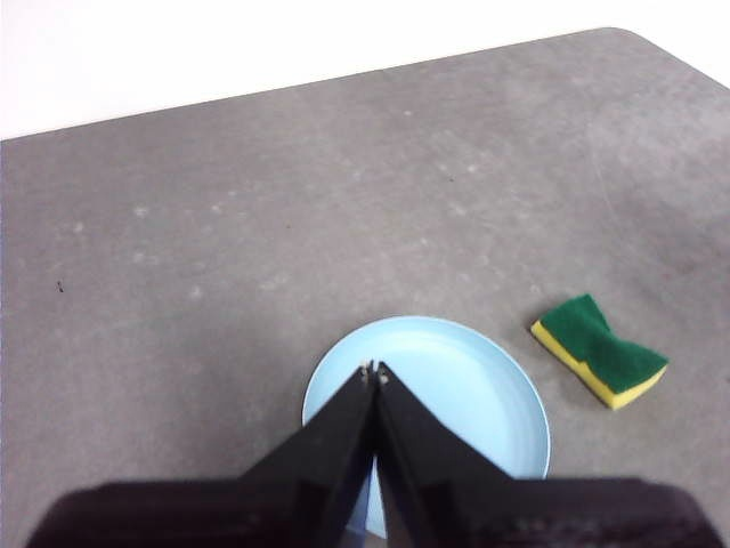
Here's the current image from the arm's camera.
Find the plate. Give the pixel, then the depth in inches.
Answer:
(456, 400), 18.1 inches
Looking at this photo, is point (136, 46) farther from the camera than point (580, 373)?
Answer:
yes
